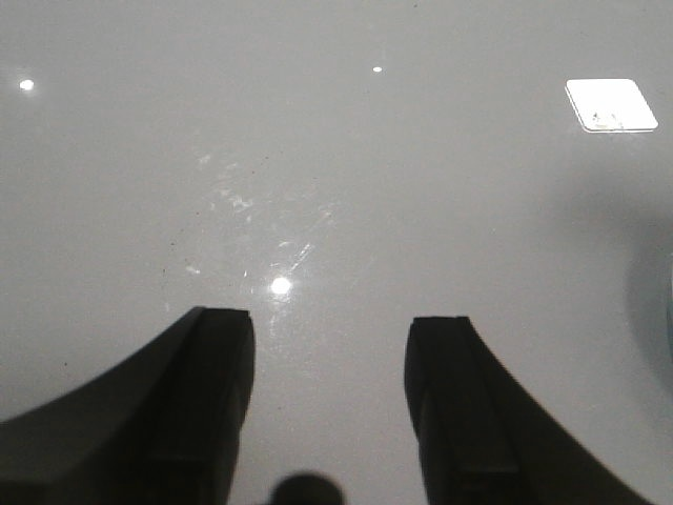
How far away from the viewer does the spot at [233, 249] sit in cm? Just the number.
34.5

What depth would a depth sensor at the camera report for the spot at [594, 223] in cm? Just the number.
36.1

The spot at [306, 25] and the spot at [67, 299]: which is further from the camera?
spot at [306, 25]

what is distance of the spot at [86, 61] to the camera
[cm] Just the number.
46.8

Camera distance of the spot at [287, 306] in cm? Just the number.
32.0

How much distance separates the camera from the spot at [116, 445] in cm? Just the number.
6.9

